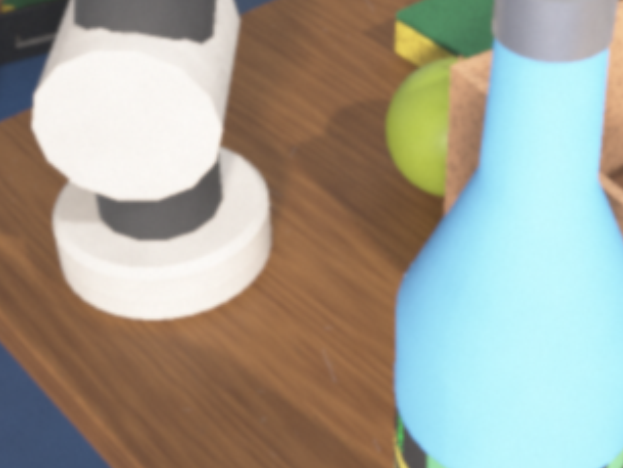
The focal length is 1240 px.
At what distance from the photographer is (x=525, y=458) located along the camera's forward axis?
35.6cm

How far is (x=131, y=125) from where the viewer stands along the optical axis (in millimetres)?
559

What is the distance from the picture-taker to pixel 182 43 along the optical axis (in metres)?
0.550

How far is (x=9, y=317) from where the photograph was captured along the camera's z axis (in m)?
0.637
